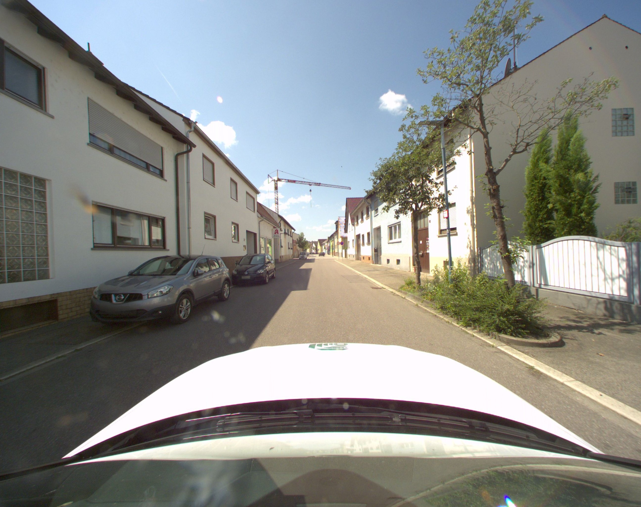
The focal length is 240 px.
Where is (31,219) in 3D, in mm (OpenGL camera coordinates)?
(-6475, 709, -5297)

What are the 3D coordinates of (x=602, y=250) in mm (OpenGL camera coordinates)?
(5575, 27, -4814)

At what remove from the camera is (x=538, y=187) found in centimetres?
745

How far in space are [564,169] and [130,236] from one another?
44.1 feet

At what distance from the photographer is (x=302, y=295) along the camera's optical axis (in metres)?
8.44

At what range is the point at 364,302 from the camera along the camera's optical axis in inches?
280

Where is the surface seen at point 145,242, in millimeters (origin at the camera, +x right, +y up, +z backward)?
(-6898, 357, -9230)

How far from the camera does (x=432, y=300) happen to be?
6360mm

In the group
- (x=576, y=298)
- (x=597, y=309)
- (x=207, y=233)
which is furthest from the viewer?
(x=207, y=233)

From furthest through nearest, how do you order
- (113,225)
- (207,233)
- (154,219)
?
(207,233) > (154,219) > (113,225)

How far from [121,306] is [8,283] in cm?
215

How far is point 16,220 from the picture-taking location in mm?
4948

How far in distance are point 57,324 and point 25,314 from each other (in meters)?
0.56

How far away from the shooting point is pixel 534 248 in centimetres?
635

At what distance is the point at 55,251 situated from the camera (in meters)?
5.60

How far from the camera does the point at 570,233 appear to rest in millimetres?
6298

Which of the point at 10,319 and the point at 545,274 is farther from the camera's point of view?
the point at 545,274

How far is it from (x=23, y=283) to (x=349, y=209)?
115 feet

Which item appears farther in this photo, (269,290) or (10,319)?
(269,290)

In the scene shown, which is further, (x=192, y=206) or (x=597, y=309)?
(x=192, y=206)

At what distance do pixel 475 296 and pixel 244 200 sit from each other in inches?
723

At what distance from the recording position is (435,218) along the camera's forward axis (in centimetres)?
1168

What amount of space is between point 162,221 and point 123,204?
2.05 metres
